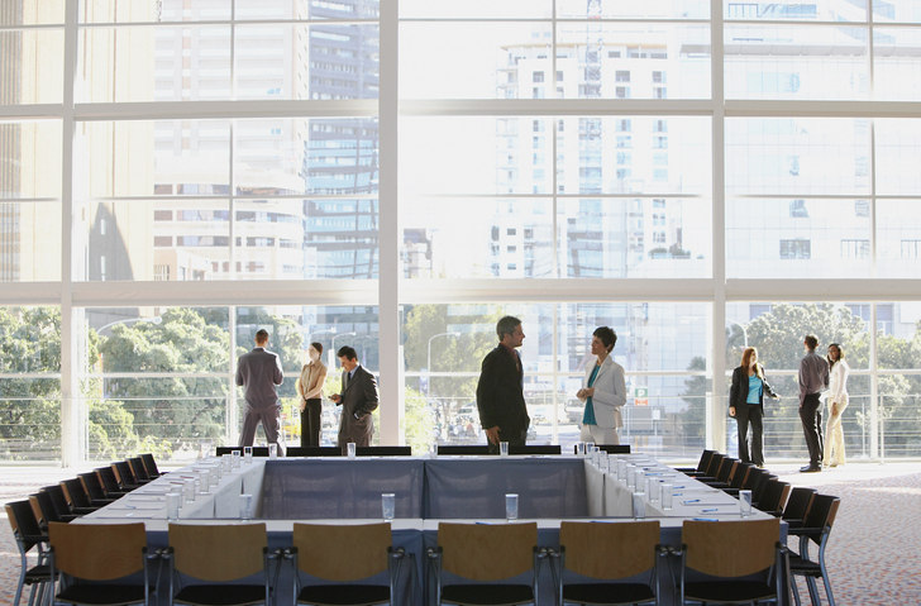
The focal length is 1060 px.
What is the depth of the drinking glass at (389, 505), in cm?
582.8
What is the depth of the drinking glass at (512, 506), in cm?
576.6
